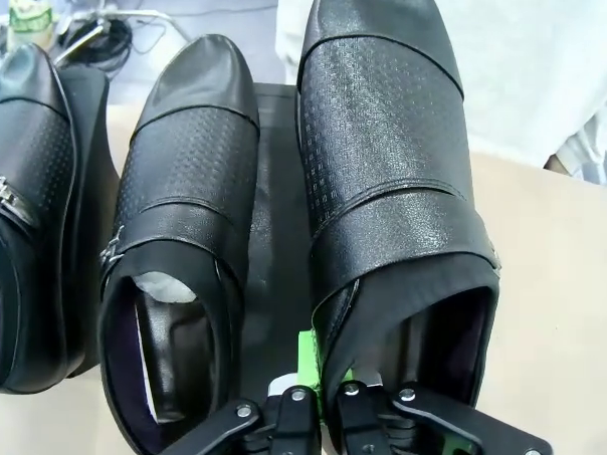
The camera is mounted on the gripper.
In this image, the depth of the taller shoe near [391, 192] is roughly 4.5 in.
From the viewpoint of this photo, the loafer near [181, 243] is 6.1 in away.
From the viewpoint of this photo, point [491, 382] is 12.5 in away.
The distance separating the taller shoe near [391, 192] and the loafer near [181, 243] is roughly 3.7 in.
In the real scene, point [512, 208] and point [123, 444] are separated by 18.7 in, point to point.
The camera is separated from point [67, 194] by 8.4 in.
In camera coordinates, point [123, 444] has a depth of 10.4 in.
